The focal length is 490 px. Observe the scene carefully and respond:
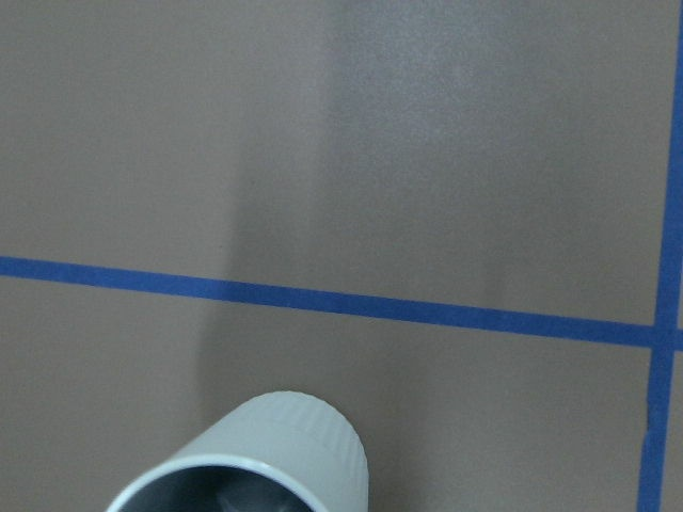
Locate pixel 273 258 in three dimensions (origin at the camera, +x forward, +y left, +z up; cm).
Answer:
(24.3, 3.4, -0.2)

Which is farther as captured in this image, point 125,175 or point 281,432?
point 125,175

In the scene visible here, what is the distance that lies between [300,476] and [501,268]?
0.440 feet

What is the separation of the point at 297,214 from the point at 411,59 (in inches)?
3.69

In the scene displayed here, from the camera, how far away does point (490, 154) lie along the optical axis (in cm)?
23.4

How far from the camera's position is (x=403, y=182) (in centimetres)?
23.8

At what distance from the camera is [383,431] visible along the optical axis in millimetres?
235

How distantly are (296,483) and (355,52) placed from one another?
19.4cm

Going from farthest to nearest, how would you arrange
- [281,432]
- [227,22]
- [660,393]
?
[227,22] → [660,393] → [281,432]

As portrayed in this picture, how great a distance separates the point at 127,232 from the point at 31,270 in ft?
0.182

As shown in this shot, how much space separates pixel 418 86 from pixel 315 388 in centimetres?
15.4

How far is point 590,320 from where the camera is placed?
22.7 centimetres

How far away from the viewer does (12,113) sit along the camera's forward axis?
25.8cm

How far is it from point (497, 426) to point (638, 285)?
0.300ft

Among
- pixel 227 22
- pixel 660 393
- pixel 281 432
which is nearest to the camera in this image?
pixel 281 432

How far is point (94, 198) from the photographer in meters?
0.252

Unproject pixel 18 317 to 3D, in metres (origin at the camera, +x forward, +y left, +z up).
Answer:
(0.254, 0.167, -0.033)

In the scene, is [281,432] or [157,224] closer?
[281,432]

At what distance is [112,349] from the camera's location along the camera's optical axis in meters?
0.249

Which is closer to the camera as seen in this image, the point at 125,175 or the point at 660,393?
the point at 660,393

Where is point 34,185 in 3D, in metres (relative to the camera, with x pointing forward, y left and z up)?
(0.256, 0.160, 0.036)

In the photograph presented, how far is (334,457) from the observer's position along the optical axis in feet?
0.598

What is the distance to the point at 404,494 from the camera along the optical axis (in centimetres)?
23.3
